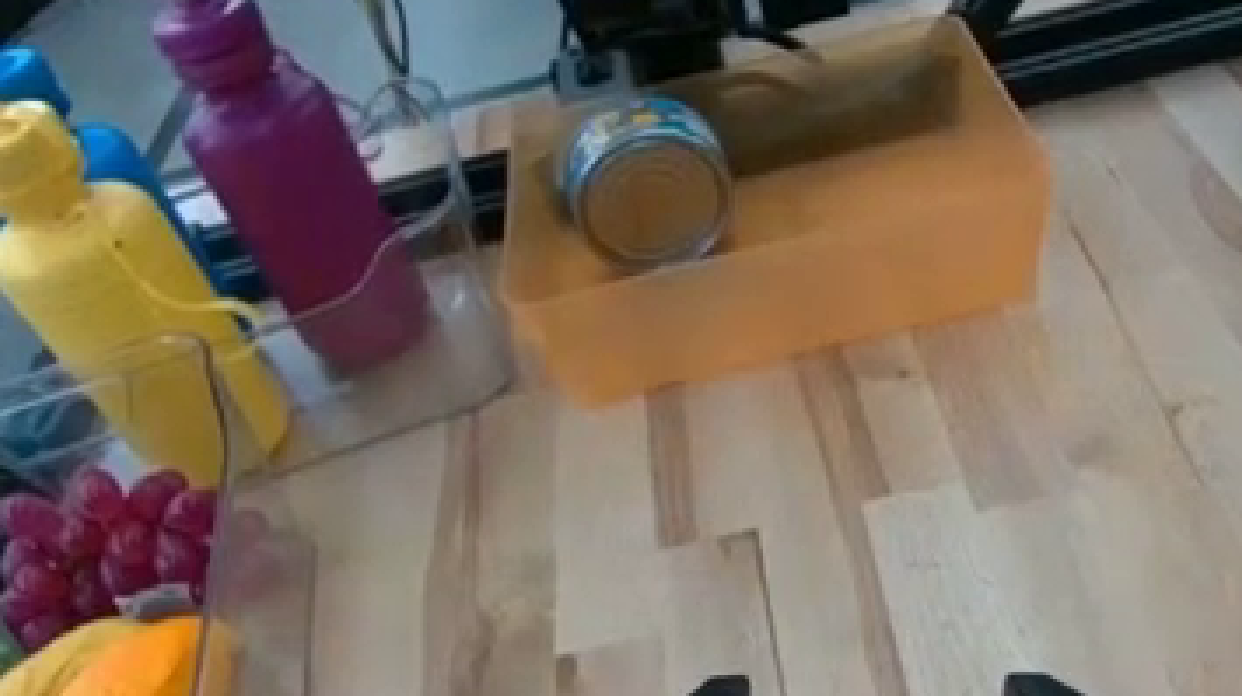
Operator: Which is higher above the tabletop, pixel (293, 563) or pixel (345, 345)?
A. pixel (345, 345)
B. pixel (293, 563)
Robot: A. pixel (345, 345)
